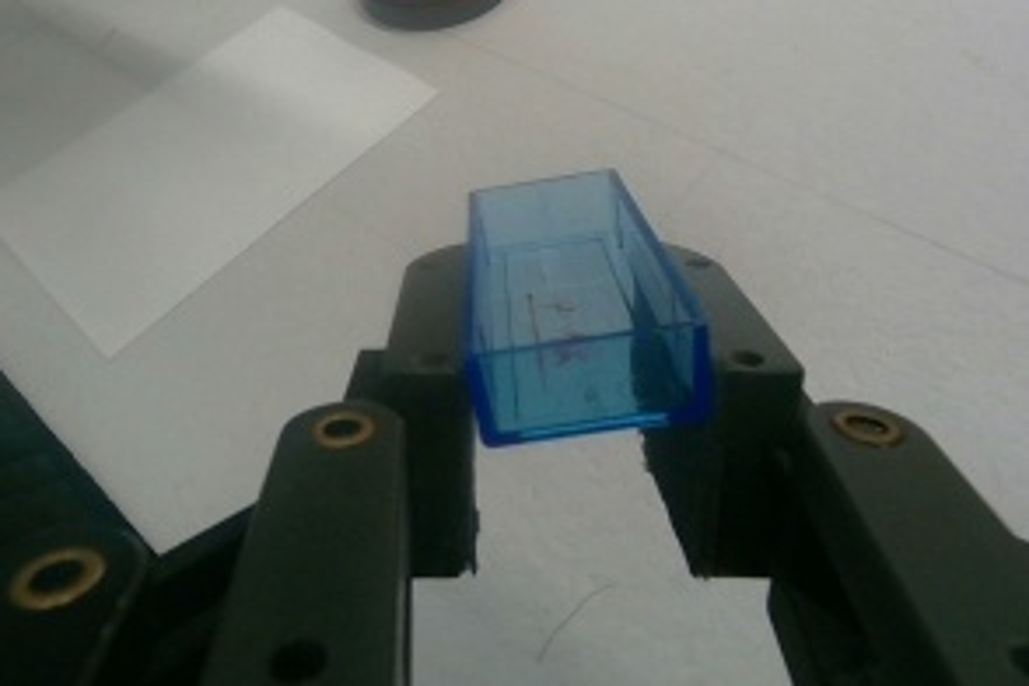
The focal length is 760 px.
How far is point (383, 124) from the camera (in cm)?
28.2
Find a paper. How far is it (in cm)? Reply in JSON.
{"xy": [131, 215], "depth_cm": 27.1}
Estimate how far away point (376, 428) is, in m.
0.071
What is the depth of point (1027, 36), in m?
0.263
